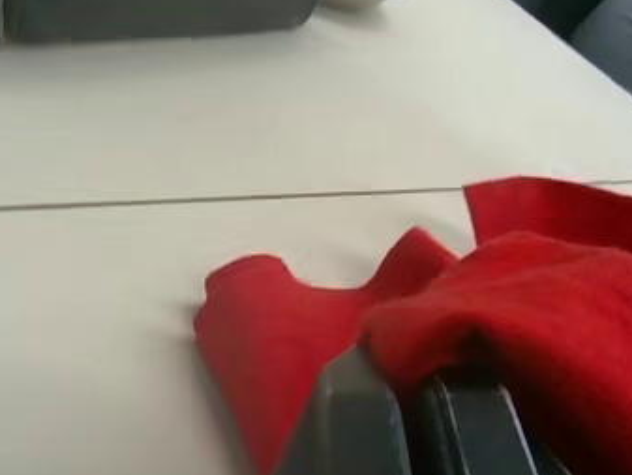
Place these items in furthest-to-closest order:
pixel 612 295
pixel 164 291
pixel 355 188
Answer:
pixel 355 188
pixel 164 291
pixel 612 295

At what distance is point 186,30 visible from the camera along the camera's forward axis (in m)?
0.306

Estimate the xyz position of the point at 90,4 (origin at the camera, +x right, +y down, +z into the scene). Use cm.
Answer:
(-7.3, -7.5, 24.7)

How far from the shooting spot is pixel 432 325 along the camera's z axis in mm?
74

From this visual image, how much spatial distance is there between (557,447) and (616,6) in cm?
97.8

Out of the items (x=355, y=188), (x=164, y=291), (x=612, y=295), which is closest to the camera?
(x=612, y=295)

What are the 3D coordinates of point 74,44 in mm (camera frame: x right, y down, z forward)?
(-83, -66, 260)

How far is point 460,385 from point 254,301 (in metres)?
0.114

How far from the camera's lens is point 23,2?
0.224 meters

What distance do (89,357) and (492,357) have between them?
0.106 m

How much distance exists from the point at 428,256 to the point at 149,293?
8.0 centimetres

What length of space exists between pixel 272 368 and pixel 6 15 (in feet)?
0.464

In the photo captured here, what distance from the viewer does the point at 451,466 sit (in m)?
0.062

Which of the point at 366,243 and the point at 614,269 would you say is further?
the point at 366,243

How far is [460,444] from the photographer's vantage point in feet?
0.205

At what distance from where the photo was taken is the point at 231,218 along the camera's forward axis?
221 millimetres

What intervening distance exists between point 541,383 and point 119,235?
0.142 metres

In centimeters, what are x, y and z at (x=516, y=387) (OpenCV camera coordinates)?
(1.9, 1.5, 7.1)

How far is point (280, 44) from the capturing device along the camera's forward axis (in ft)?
1.164

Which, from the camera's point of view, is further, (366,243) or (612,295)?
(366,243)

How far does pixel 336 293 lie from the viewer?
0.199 m

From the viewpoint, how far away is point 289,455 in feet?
0.222
